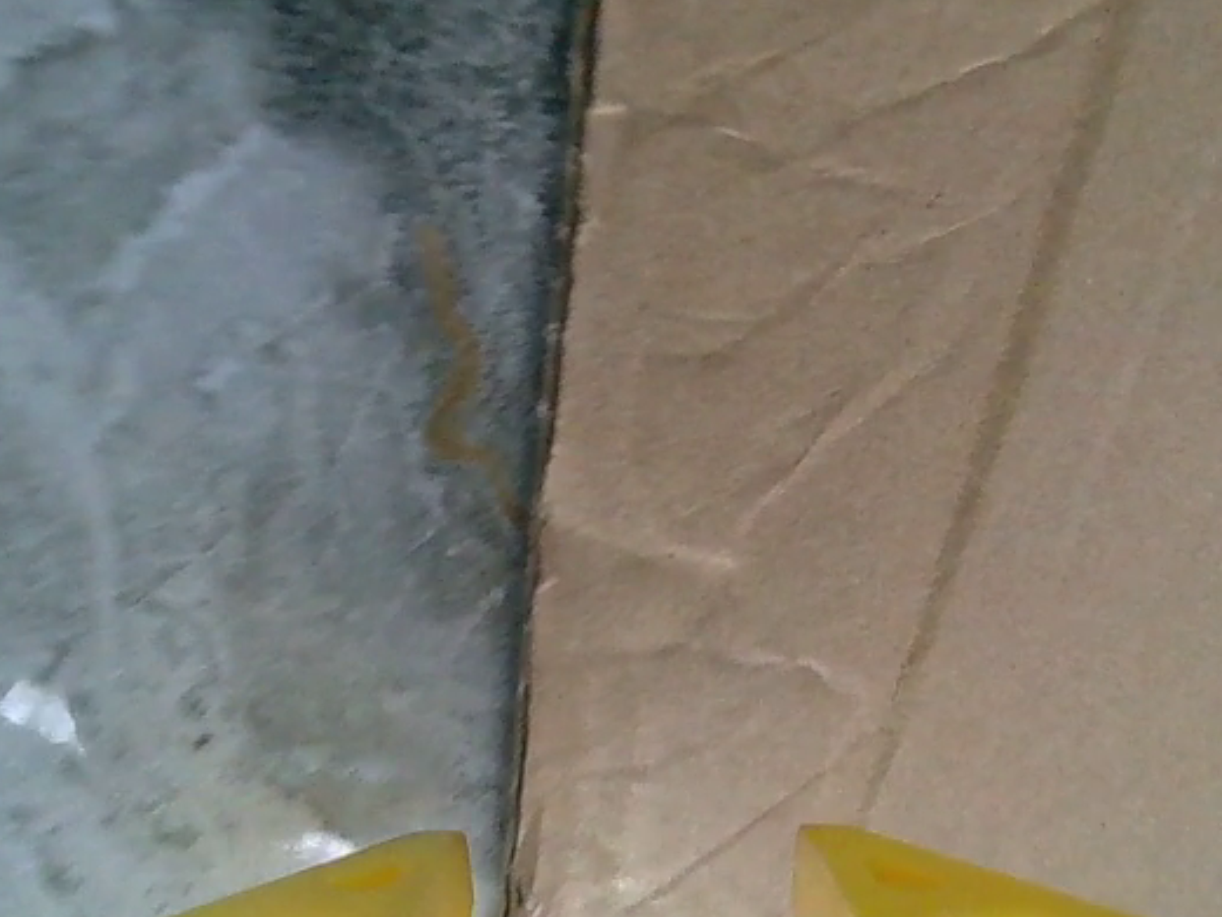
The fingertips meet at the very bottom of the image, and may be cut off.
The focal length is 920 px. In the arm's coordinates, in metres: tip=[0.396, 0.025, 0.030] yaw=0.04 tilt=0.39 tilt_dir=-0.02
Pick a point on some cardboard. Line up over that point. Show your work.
Cardboard: at (861, 390)
Going straight down, the gripper lands at: (581, 790)
Error right in the image ≈ 0.031 m
Error up in the image ≈ 0.043 m
Image right, in the arm's axes = (cos(yaw), sin(yaw)) = (cos(0.04), sin(0.04)) = (0.999, 0.040)
Image up, in the arm's axes = (-sin(yaw), cos(yaw)) = (-0.040, 0.999)
Move = error right × image right + error up × image up = 0.031 × (0.999, 0.040) + 0.043 × (-0.040, 0.999) = (0.029, 0.044) m
New position = tip + move = (0.396, 0.025) + (0.029, 0.044) = (0.425, 0.069) m
Distance to move = √(0.029² + 0.044²) = 0.053 m
Lined up before moving (within 0.02 m)? 0.053 ≥ 0.02, so no
